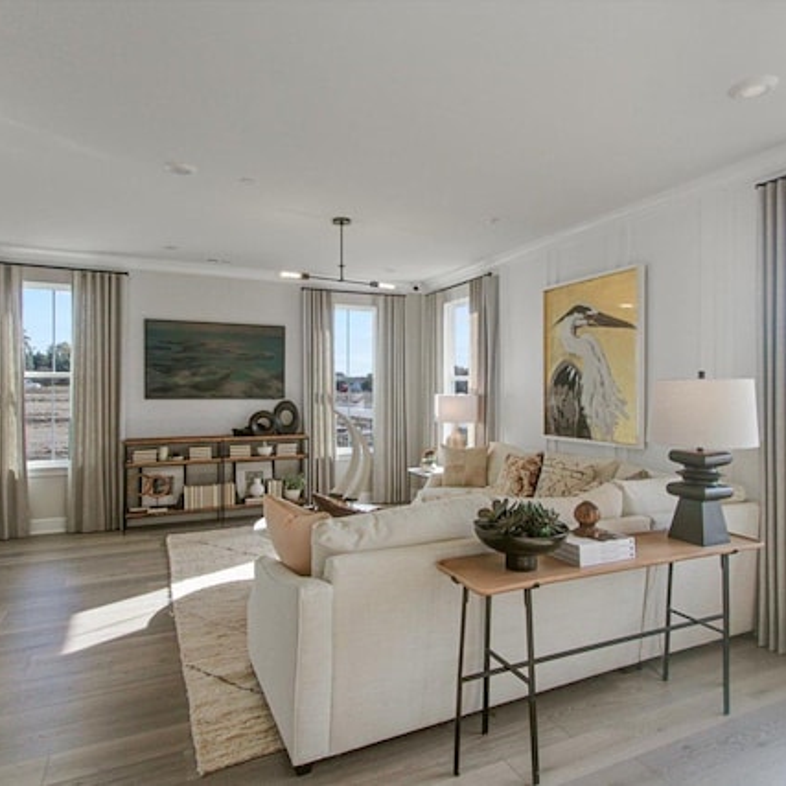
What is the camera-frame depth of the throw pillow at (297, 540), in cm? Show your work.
Edge pixels: (308, 507), (289, 570)
Actual span across the line of sight ≈ 27.3 cm
Span in pixels = √((308 − 289)² + (570 − 507)²) = 66 px
Focal length ≈ 560 px
Depth = focal length × actual span ÷ span in pixels = 560 × 27.3 ÷ 66 = 231.6 cm
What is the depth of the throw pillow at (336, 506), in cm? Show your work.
Edge pixels: (312, 495), (360, 512)
Actual span across the line of sight ≈ 26.0 cm
Span in pixels = √((360 − 312)² + (512 − 495)²) = 51 px
Depth = focal length × actual span ÷ span in pixels = 560 × 26.0 ÷ 51 = 285.5 cm
